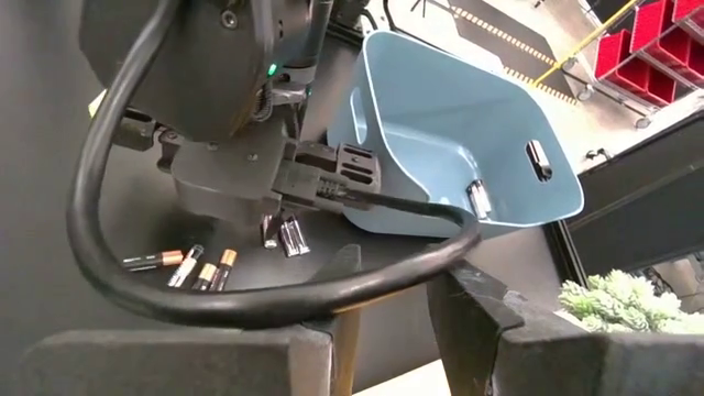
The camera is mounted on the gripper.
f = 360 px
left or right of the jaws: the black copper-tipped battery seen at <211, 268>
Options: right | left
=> left
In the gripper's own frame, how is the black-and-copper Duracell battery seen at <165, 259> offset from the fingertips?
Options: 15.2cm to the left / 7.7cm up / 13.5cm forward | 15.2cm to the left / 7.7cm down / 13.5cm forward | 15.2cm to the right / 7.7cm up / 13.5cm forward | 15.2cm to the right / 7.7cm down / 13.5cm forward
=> 15.2cm to the left / 7.7cm down / 13.5cm forward
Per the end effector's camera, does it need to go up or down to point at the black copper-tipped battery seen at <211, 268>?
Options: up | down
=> down
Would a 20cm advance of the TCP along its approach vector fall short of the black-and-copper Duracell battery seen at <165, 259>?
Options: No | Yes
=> No
